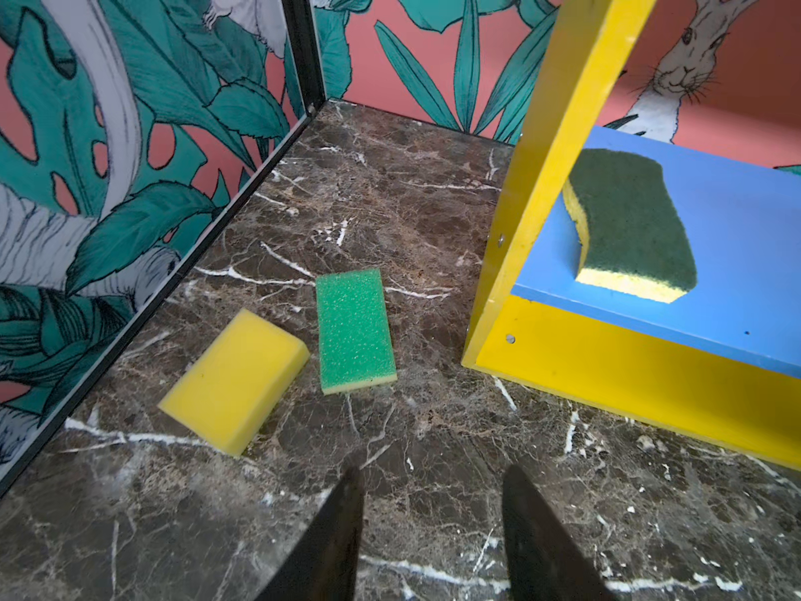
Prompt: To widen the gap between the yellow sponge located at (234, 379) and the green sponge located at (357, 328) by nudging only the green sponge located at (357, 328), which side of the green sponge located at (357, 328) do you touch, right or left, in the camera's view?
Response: left

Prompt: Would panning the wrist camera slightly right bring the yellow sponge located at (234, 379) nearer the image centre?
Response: no

